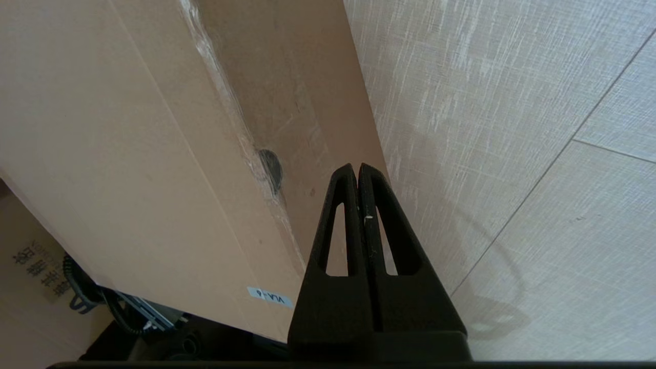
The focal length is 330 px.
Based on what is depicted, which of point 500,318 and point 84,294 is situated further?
point 84,294

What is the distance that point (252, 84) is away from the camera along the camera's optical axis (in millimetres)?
153

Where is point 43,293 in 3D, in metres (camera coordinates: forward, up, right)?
(0.729, -0.243, -0.642)

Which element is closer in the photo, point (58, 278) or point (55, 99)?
point (55, 99)

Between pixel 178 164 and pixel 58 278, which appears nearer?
pixel 178 164

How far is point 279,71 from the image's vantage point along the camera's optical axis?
0.169 m

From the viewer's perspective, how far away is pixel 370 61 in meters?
0.252

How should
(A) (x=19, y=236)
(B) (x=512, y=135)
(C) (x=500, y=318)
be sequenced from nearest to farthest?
(B) (x=512, y=135), (C) (x=500, y=318), (A) (x=19, y=236)

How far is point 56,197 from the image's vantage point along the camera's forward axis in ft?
0.969

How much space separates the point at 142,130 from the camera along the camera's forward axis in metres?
0.181

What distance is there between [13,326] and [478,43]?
3.213 feet

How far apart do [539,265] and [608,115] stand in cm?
16.7

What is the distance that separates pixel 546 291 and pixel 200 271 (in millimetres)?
339

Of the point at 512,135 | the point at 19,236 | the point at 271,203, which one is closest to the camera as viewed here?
the point at 271,203

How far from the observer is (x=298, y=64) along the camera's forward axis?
0.606 ft

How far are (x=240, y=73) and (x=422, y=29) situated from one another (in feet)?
0.455

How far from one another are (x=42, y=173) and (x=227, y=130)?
0.234 m

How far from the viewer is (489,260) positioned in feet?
1.128

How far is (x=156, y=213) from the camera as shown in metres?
0.228

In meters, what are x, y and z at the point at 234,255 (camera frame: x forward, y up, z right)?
(0.213, -0.045, -0.062)

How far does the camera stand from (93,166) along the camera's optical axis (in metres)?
0.231

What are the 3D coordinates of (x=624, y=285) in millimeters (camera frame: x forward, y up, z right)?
(300, -92, 272)

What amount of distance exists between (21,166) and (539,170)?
44.0cm
